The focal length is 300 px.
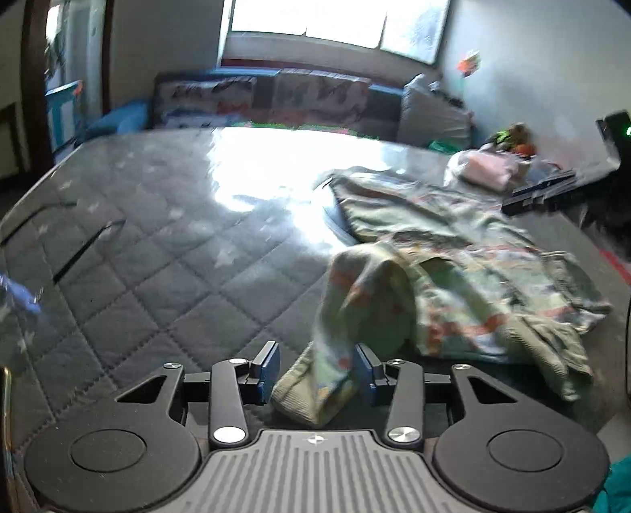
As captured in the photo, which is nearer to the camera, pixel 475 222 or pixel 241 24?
pixel 475 222

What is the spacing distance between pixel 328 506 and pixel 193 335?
0.583ft

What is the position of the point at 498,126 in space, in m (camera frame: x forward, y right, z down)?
(1.891, 1.467, -1.071)

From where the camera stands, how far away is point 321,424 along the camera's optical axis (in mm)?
151

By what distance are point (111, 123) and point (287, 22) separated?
197.3 centimetres

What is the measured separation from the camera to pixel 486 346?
20.8 centimetres

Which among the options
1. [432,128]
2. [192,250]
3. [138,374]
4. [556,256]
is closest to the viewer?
[138,374]

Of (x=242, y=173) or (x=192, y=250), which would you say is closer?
(x=192, y=250)

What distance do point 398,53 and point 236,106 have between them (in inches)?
75.01

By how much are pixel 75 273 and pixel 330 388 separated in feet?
0.810

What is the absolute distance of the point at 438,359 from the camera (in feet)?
0.648

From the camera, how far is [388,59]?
232.1cm

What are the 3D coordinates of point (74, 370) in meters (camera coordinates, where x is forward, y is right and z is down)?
(0.143, -0.169, 0.076)

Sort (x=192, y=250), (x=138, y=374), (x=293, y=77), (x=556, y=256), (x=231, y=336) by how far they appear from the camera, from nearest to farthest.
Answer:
(x=138, y=374) → (x=231, y=336) → (x=192, y=250) → (x=556, y=256) → (x=293, y=77)

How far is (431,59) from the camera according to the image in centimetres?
245.3

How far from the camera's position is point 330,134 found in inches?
25.21

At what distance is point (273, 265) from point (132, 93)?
7.025ft

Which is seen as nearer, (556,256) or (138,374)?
(138,374)

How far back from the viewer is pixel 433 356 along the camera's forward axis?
194 mm

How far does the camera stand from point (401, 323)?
18.6 centimetres

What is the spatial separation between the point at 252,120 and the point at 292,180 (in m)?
1.531

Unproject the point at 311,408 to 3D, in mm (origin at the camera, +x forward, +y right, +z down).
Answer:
(155, -2, 88)

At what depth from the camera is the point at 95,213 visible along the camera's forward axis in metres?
0.284
